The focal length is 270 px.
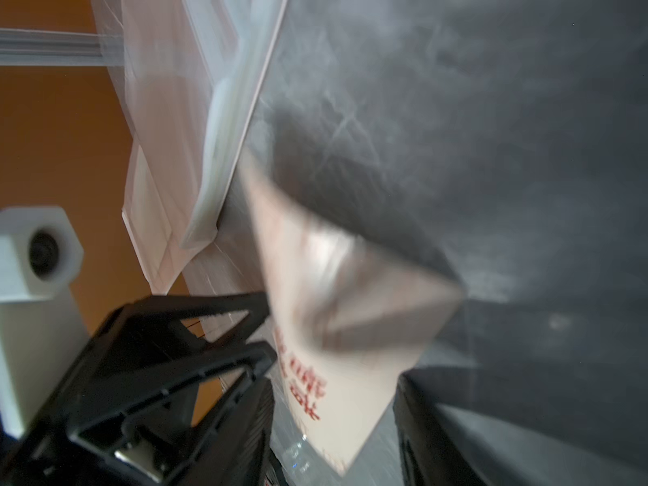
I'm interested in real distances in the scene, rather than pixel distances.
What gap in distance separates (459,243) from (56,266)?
0.162 meters

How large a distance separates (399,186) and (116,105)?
0.798m

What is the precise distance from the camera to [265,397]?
0.089 m

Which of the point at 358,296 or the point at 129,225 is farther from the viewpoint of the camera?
the point at 129,225

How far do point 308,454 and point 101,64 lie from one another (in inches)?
32.33

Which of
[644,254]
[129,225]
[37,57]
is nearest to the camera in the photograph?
[644,254]

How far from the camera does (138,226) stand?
0.376m

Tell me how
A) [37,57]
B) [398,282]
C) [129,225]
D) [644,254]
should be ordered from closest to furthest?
[644,254], [398,282], [129,225], [37,57]

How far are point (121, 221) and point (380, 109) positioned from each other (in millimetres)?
734

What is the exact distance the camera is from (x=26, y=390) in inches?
4.75

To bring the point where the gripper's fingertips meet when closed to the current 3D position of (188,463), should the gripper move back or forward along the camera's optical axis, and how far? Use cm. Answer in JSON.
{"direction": "forward", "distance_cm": 4.3}

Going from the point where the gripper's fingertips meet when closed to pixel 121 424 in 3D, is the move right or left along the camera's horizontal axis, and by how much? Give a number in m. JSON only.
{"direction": "left", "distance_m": 0.092}

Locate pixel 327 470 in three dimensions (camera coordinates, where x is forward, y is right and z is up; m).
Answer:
(0.201, 0.003, -0.154)

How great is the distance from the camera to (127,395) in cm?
12.1

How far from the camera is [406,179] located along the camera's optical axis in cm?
6.8

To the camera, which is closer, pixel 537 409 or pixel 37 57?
pixel 537 409

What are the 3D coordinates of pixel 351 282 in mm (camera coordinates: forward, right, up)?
(99, 10, -13)

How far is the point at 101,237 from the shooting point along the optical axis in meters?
0.614

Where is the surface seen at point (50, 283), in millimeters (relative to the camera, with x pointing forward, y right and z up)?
(119, -114, -16)

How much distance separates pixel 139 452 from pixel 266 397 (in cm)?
8.8

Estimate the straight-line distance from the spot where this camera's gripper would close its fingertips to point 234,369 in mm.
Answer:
67

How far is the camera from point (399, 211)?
0.073 metres

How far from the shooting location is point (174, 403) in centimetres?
15.0

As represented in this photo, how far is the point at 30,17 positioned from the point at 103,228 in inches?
15.17

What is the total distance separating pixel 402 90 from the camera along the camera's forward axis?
6.1 centimetres

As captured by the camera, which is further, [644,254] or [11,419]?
[11,419]

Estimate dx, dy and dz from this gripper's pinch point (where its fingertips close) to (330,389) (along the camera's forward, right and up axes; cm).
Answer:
(3.4, 0.0, -1.6)
